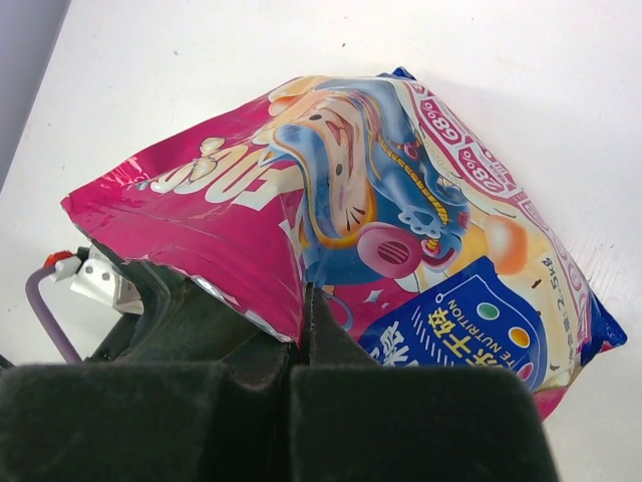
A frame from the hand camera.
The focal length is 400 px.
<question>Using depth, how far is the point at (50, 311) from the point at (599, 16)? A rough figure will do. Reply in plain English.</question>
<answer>Around 745 mm.</answer>
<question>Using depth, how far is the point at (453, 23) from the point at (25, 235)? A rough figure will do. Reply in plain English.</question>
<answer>Around 649 mm.</answer>
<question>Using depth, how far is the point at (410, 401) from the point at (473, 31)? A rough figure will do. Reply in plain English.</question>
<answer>Around 463 mm.</answer>
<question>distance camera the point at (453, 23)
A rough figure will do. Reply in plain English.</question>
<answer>Somewhere near 411 mm.</answer>
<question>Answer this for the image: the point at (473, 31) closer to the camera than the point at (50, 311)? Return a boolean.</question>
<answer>true</answer>
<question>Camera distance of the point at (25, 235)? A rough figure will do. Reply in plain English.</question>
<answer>Maybe 585 mm.</answer>
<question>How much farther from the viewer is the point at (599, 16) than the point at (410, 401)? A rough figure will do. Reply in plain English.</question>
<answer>337 mm more distance.</answer>
